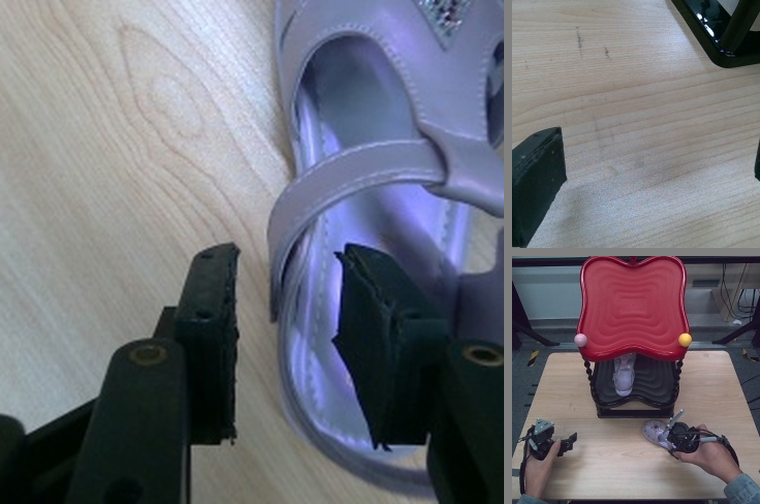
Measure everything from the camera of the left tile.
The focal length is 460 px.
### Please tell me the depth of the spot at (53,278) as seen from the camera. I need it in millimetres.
Depth: 151 mm.

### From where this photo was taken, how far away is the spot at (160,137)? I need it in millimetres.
I'd say 152 mm.

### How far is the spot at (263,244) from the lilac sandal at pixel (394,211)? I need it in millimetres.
approx 43 mm

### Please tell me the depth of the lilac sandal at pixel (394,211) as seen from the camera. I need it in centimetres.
About 14.3 cm.

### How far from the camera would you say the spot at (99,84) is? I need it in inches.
About 6.0 in from the camera.

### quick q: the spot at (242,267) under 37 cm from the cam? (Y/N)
Y

